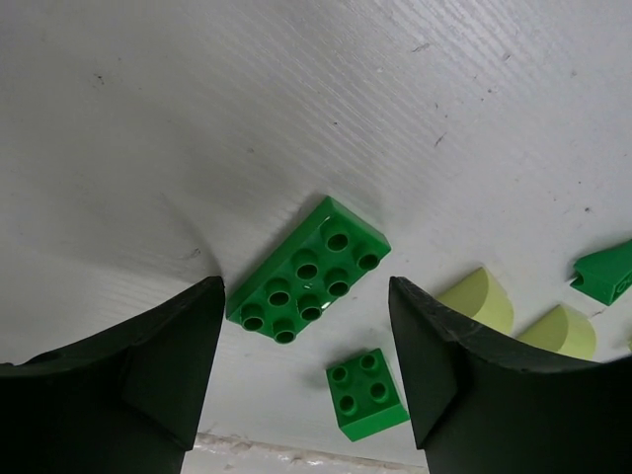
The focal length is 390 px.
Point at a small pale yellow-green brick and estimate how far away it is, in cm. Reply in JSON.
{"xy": [563, 331], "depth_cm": 20.0}
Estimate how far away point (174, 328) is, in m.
0.099
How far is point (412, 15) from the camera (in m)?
0.105
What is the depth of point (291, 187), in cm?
13.1
